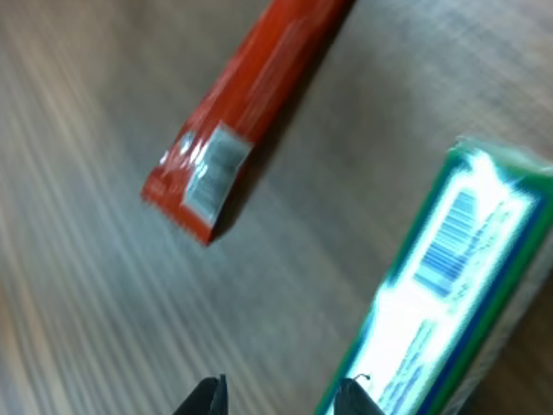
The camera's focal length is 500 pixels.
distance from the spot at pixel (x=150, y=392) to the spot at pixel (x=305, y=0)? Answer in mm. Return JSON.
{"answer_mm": 156}

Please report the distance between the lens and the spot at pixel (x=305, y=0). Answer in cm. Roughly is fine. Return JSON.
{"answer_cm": 17}

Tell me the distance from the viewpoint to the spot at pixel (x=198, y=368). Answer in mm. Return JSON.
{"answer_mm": 181}

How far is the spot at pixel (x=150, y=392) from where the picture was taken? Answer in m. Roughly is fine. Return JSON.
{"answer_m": 0.19}

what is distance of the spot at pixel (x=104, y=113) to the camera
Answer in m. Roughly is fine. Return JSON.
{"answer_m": 0.24}

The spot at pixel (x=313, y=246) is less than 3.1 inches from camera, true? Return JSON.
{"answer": false}

